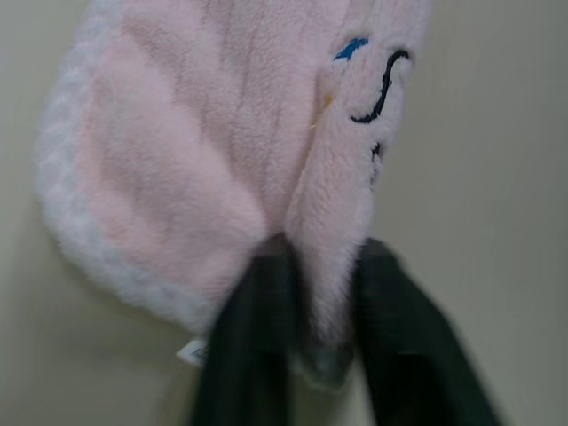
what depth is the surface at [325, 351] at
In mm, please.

~76 mm

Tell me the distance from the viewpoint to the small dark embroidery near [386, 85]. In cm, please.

~8.8 cm

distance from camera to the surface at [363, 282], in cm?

~7.2 cm

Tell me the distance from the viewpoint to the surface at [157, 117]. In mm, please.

~103 mm

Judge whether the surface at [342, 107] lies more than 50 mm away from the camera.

yes

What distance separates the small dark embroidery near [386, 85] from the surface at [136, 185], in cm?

~7.3 cm

